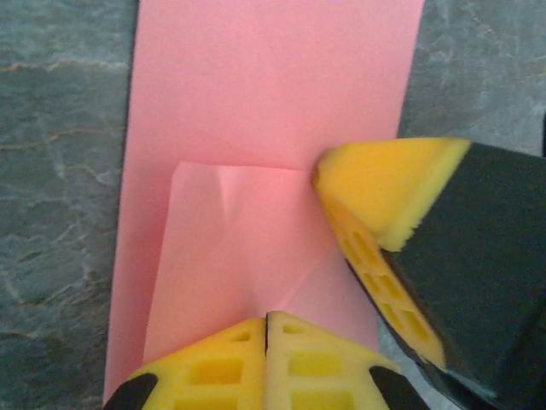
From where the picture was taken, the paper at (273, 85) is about 91 millimetres away.
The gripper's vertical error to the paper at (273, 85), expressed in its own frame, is 62 millimetres up.
